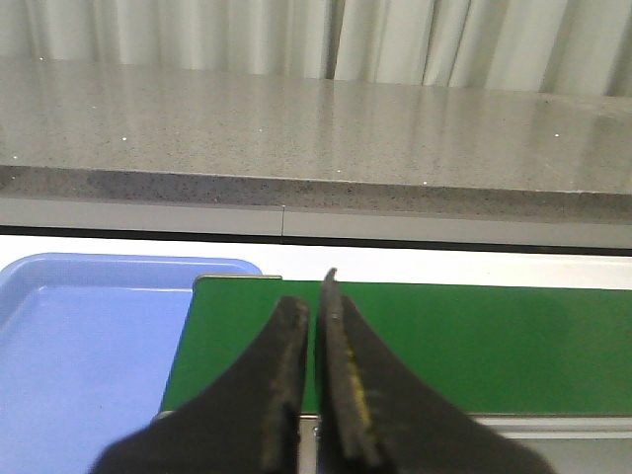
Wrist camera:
**Question:** Verify: the point at (460, 368) has smaller depth from the camera than the point at (611, 104). (yes/no)
**Answer:** yes

**Question:** The point at (383, 55) closer than 60 cm to the lens? (yes/no)
**Answer:** no

**Question:** In this picture, how far from the camera is the point at (545, 248) in centimeters?
**Answer:** 66.2 cm

**Question:** Please report the distance between the lens and the point at (63, 403). In centimeters, please.
**Answer:** 38.8 cm

**Question:** Taking 100 cm as the threshold, is the point at (616, 271) beyond it from the camera? (yes/no)
**Answer:** no

**Question:** Say the depth of the point at (246, 59). In centimeters, please.
**Answer:** 113.6 cm

**Question:** Can you measure the point at (63, 403) to the point at (611, 104) in centimeters?
**Answer:** 122.5 cm

